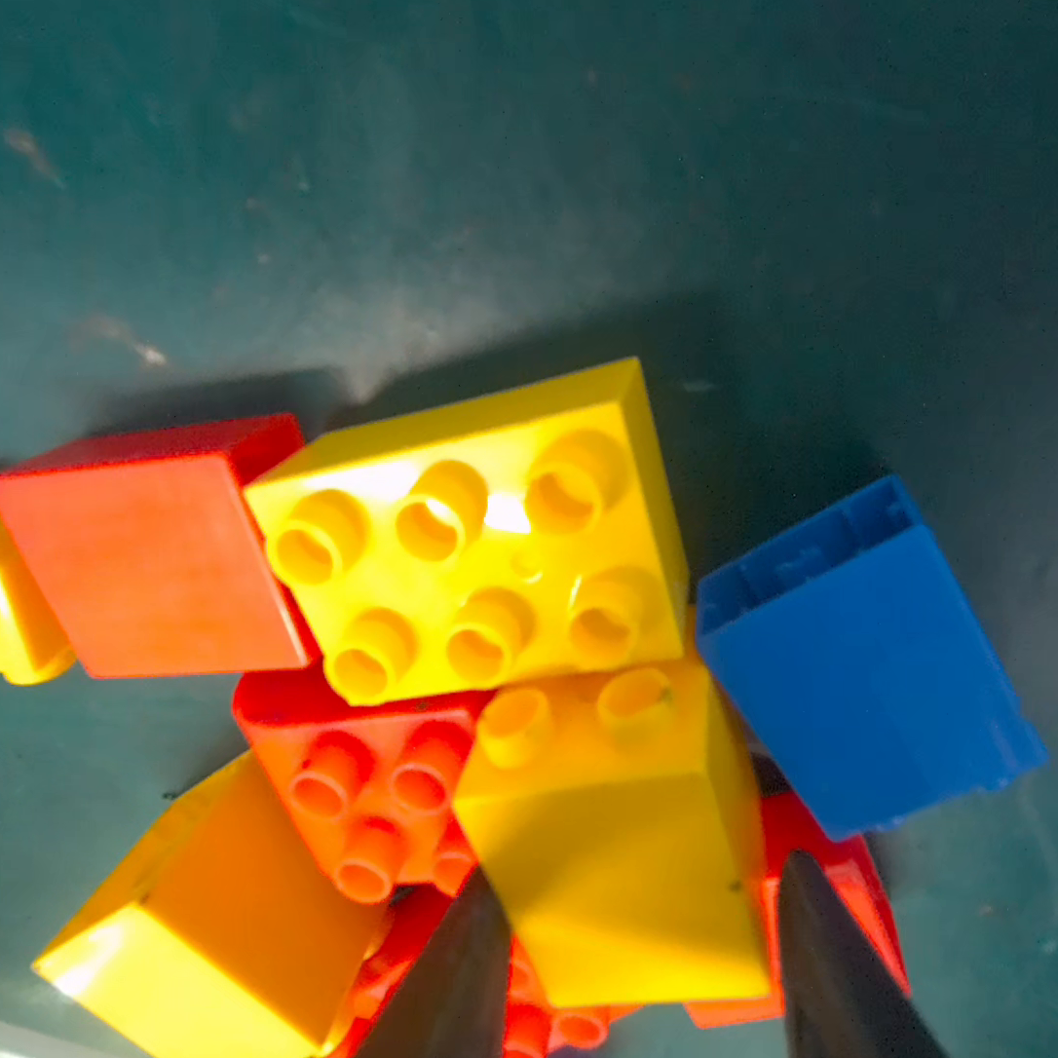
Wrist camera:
### How much jaw opening does the blue lego at <844, 647> require, in centimetres? Number only.
2.9

### Kindly provide the distance between the blue lego at <844, 647> and the square yellow brick at <603, 805>. Answer in centimetres. Number only.
3.4

